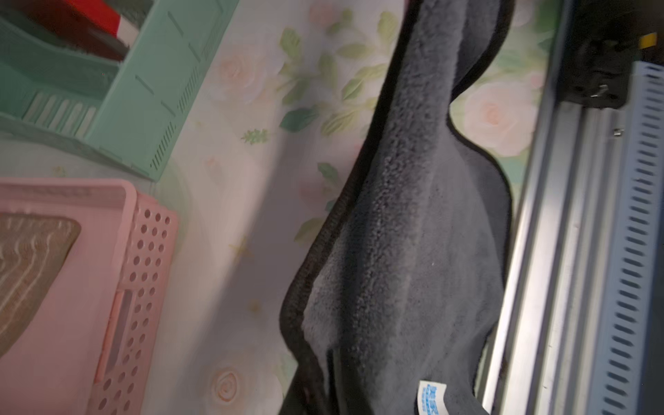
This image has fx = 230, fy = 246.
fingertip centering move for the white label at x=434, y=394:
Right 4 inches; down 5 inches.
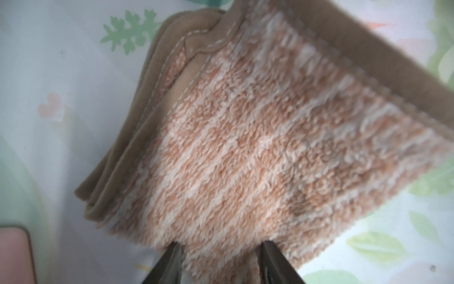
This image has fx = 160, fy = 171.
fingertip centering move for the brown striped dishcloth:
Right 1 inch; up 3 inches.
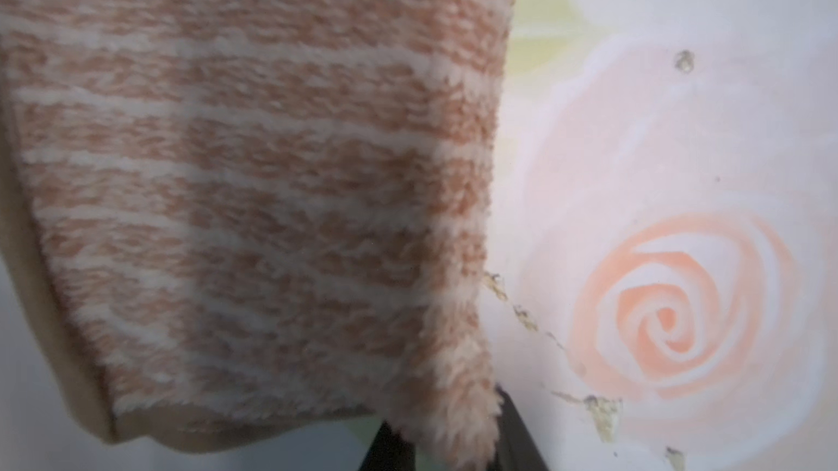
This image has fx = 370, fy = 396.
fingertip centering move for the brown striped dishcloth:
Left 2 inches; up 3 inches.
